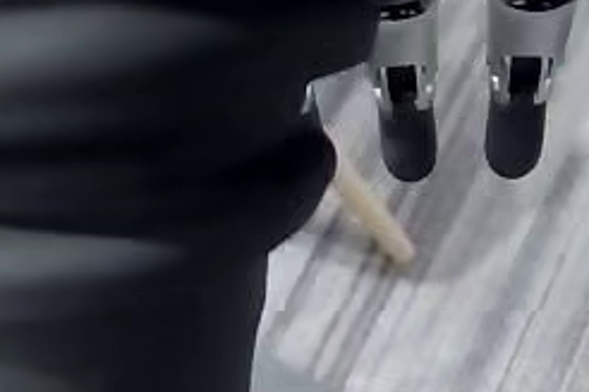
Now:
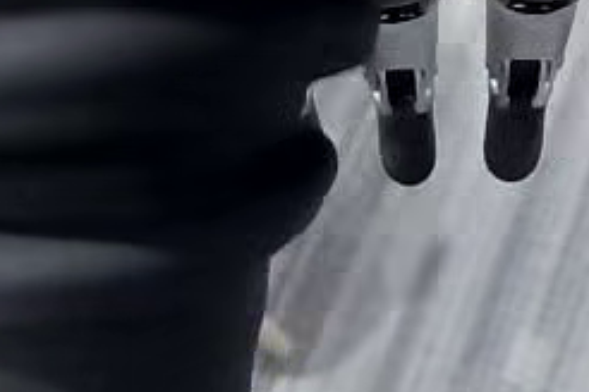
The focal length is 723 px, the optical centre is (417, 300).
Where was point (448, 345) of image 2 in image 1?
[582, 256]
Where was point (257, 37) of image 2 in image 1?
on the gripper
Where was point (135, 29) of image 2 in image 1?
on the gripper
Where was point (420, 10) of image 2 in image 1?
on the gripper
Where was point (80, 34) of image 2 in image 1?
on the gripper
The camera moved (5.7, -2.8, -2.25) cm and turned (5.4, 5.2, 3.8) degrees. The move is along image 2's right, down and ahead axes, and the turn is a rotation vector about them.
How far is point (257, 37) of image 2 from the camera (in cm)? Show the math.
In image 1: it moves with the camera, so can't triangulate
Depth ≈ 4.9 cm
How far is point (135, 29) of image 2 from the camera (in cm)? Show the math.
In image 1: it moves with the camera, so can't triangulate
Depth ≈ 4.4 cm
